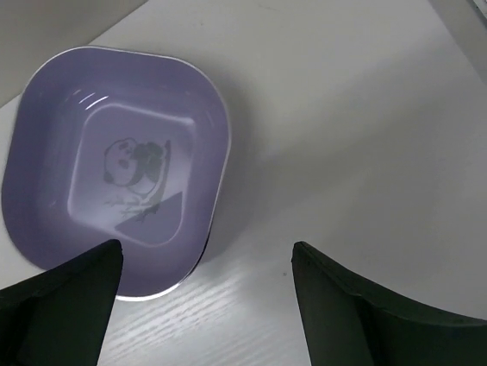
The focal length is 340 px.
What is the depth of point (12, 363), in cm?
7.1
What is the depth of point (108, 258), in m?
0.130
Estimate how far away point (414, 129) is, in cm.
19.8
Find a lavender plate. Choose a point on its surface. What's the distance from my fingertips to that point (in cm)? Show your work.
Where the fingertips would meet: at (205, 248), depth ≈ 14.9 cm
Lavender plate: at (120, 146), depth ≈ 23.0 cm
Ahead = object depth − fingertip depth = 23.0 − 14.9 = 8.1 cm
Right of the fingertips ≈ -6.1 cm
Down from the fingertips ≈ -5.9 cm
Straight-line distance = √(ahead² + right² + down²) = √(8.1² + (-6.1)² + (-5.9)²) = 11.7 cm
